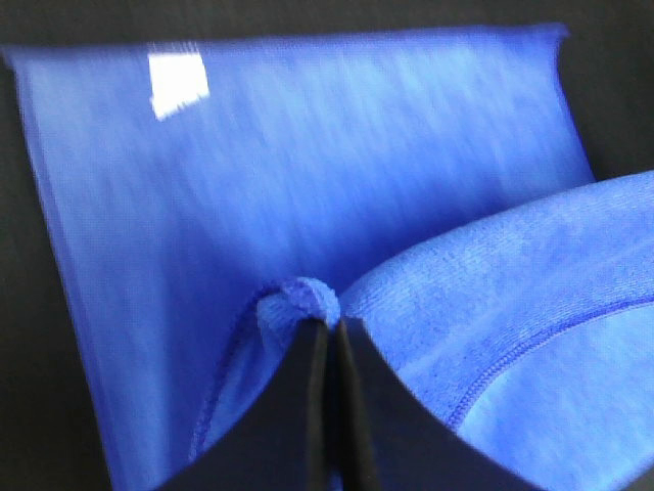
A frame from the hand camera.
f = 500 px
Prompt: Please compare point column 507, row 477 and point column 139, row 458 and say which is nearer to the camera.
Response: Point column 507, row 477.

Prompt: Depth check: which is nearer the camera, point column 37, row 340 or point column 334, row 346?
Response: Point column 334, row 346.

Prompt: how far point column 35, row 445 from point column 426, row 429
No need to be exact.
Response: 17 centimeters.

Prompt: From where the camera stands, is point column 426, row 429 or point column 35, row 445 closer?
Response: Point column 426, row 429.

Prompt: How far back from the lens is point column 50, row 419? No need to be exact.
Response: 19 centimeters.

